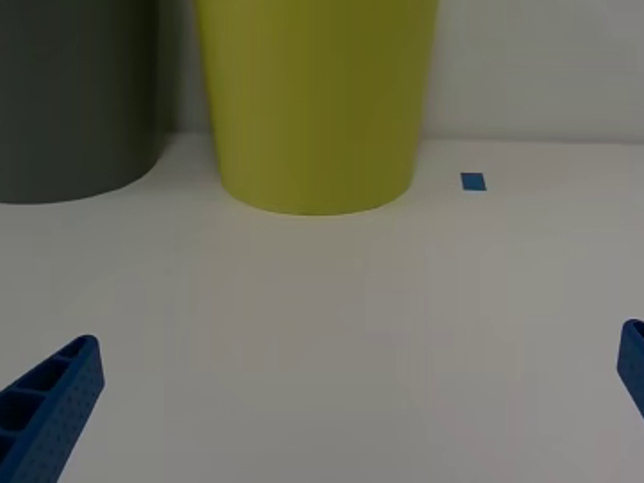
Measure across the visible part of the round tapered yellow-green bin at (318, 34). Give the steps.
True span ≈ 16.3 cm
Edges: (203, 45), (429, 52)
Apparent span = √((429 - 203)² + (52 - 45)²) = 226 px
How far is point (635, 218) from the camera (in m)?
0.53
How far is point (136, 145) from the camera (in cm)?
55.7
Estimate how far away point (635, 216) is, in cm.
52.9
